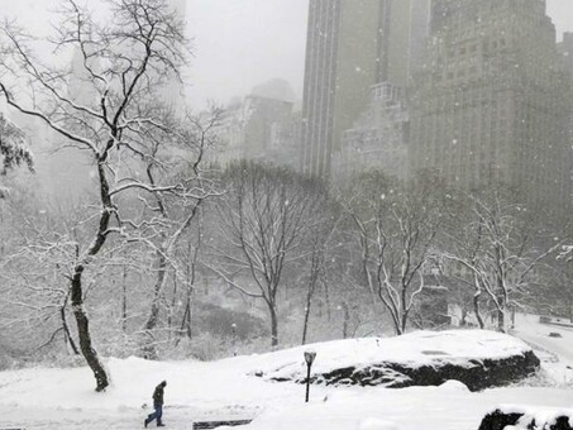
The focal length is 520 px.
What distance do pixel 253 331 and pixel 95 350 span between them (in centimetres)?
2657

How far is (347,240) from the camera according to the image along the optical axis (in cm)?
4837

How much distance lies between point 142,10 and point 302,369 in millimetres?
13404

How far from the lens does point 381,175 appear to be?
145 feet

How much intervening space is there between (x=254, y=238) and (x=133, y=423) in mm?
20214

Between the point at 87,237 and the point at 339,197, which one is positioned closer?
the point at 87,237

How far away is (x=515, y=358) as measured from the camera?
2158cm

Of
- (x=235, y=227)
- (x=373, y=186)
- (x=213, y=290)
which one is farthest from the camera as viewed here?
(x=213, y=290)

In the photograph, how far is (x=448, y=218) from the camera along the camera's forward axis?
137ft

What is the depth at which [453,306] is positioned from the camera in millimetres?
58131

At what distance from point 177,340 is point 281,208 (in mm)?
10306

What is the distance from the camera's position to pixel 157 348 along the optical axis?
2600 centimetres

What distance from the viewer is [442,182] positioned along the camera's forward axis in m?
45.2

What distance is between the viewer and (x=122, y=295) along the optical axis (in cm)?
3102

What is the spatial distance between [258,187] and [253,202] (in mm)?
1858

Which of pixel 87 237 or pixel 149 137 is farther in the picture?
pixel 87 237

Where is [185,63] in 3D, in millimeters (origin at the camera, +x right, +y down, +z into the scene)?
(-3452, -5163, 17573)

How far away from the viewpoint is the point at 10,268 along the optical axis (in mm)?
26941

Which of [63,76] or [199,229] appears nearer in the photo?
[63,76]

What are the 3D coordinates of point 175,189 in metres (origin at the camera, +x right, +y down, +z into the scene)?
(-3.74, -0.88, 17.51)

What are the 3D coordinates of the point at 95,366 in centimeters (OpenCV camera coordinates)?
(-613, 484, 1705)

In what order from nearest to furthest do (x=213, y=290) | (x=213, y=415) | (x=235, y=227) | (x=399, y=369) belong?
(x=213, y=415) → (x=399, y=369) → (x=235, y=227) → (x=213, y=290)

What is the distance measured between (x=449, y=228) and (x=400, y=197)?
4.70 m
